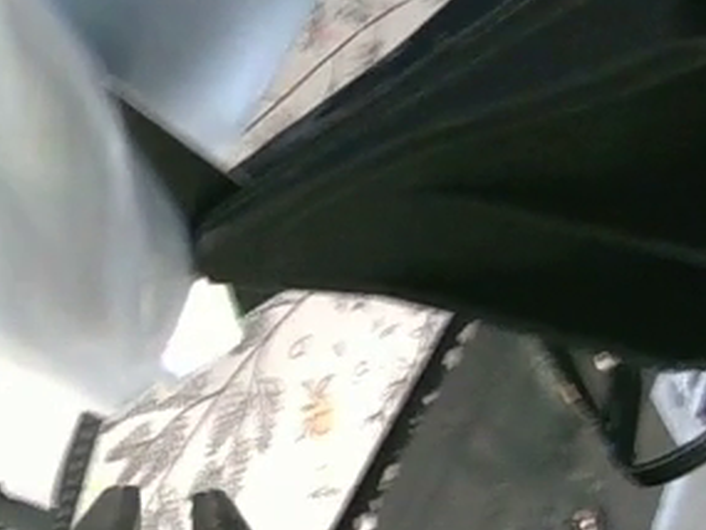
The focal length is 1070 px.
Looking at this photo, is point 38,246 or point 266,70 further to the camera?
point 266,70

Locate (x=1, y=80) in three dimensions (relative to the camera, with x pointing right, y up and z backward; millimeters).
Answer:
(-44, 23, -131)

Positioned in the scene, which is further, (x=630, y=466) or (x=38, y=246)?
(x=630, y=466)

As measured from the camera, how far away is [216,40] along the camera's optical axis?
18.0cm

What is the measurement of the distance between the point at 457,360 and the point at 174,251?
0.147 meters

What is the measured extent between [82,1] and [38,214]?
0.032m

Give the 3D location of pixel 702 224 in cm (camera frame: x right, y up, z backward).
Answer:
(4.6, 0.5, -15.5)

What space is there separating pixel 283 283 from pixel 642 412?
226mm

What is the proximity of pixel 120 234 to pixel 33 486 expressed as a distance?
61 mm

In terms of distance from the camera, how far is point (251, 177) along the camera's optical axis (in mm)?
160

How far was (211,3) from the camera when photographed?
0.576 feet

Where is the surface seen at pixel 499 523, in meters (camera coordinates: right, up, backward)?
(0.039, -0.072, -0.298)

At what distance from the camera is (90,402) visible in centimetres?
17.2

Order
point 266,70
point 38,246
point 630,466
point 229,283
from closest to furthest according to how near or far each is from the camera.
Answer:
point 38,246 → point 229,283 → point 266,70 → point 630,466

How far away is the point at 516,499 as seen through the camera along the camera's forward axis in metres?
0.306

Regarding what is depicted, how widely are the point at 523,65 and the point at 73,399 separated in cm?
8.9

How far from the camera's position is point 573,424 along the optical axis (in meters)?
0.334

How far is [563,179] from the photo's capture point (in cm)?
15.4

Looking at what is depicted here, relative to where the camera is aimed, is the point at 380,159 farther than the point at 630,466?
No

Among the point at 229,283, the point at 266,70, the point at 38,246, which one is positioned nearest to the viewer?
the point at 38,246

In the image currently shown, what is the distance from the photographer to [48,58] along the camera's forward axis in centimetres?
13.5

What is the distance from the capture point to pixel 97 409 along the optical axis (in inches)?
6.96
